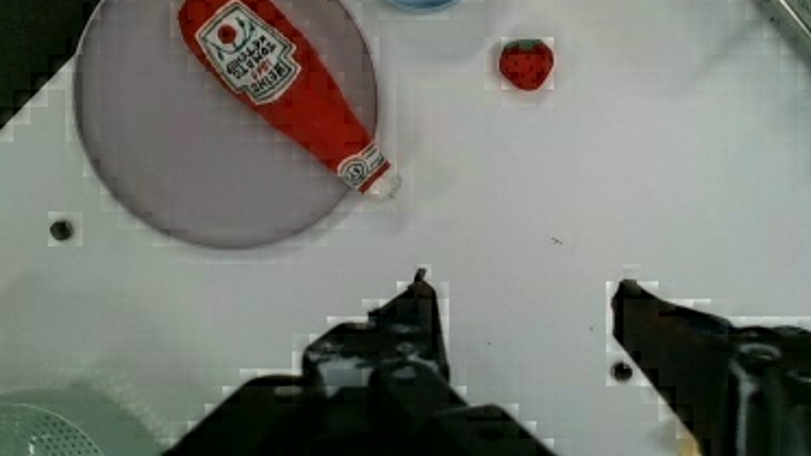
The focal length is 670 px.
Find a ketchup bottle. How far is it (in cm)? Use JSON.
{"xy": [280, 81], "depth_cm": 48.2}
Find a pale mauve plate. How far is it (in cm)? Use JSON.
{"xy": [162, 166], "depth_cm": 53.1}
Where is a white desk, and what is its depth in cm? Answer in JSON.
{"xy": [578, 184], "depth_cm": 55.6}
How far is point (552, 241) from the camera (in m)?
0.555
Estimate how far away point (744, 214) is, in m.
0.553
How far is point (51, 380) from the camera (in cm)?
53.7
